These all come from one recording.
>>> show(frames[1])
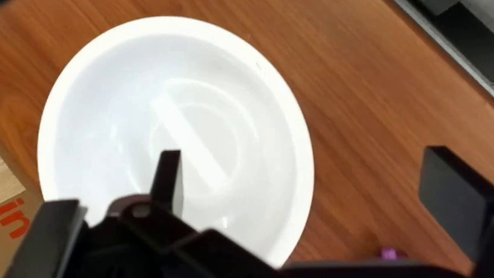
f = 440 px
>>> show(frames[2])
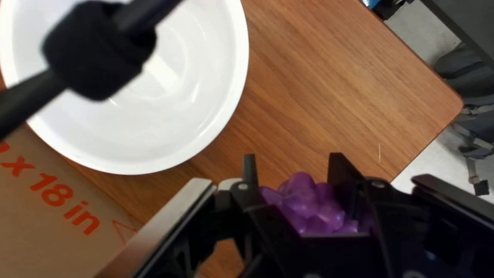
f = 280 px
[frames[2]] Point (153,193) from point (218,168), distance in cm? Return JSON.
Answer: {"value_cm": 8.2}
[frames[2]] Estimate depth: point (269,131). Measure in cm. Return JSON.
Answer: {"value_cm": 31.2}
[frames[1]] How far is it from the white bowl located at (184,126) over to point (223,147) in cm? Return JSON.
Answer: {"value_cm": 3.9}
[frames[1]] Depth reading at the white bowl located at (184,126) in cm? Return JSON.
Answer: {"value_cm": 37.7}
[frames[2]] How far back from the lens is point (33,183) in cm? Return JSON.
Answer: {"value_cm": 28.9}
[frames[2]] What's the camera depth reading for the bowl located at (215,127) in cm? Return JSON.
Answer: {"value_cm": 25.3}
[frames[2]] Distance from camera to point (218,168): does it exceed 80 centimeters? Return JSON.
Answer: {"value": false}
